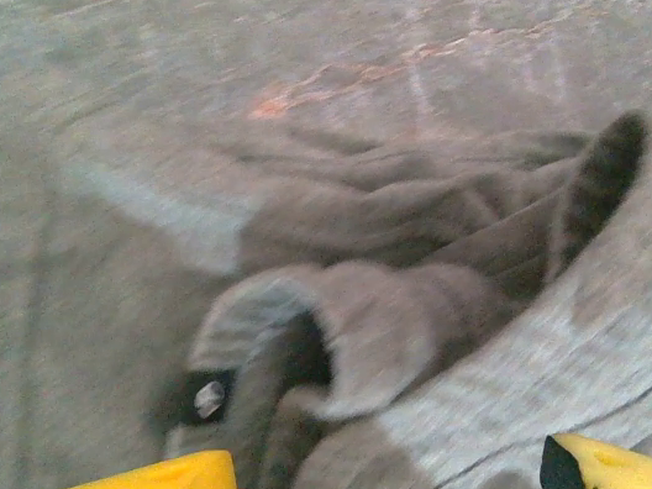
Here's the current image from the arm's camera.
left/right distance from the fingertips to the cloth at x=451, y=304
Round it.
Right: 2 centimetres
Would moving the gripper 2 centimetres in its pointing direction leave it still before the cloth?
Yes
